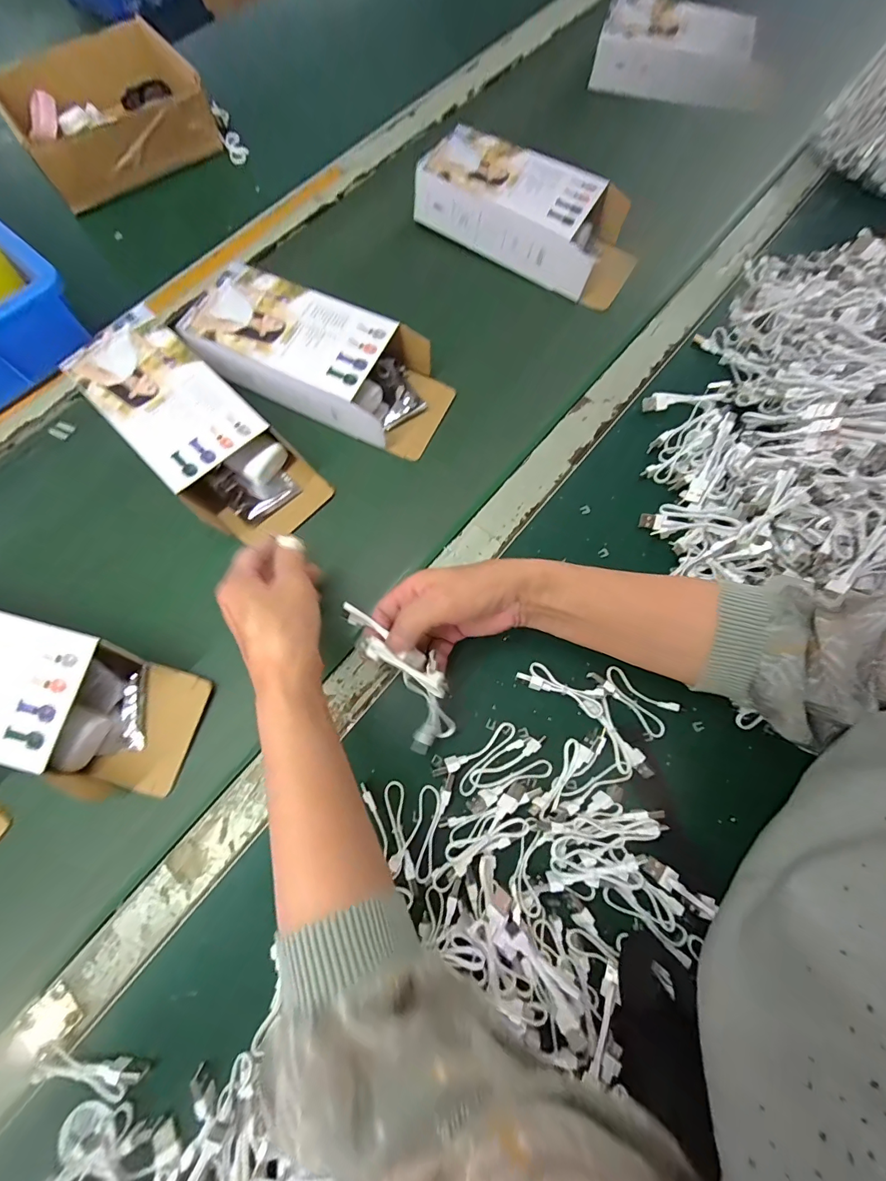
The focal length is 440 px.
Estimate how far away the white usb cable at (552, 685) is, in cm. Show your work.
Edges: (517, 672), (602, 713)
Physical size ≈ 7.7 cm
Size in the image = √((602 − 517)² + (713 − 672)²) = 94 px
Depth = focal length × physical size ÷ size in the image = 440 × 7.7 ÷ 94 = 36.0 cm
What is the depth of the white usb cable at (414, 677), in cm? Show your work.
Edges: (347, 602), (425, 754)
Physical size ≈ 12.5 cm
Size in the image = √((425 − 347)² + (754 − 602)²) = 171 px
Depth = focal length × physical size ÷ size in the image = 440 × 12.5 ÷ 171 = 32.2 cm
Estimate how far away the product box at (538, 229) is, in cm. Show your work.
Edges: (417, 163), (636, 262)
Physical size ≈ 27.6 cm
Size in the image = √((636 − 417)² + (262 − 163)²) = 240 px
Depth = focal length × physical size ÷ size in the image = 440 × 27.6 ÷ 240 = 50.6 cm
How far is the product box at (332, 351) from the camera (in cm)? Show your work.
Edges: (194, 301), (445, 413)
Physical size ≈ 27.8 cm
Size in the image = √((445 − 194)² + (413 − 301)²) = 275 px
Depth = focal length × physical size ÷ size in the image = 440 × 27.8 ÷ 275 = 44.5 cm
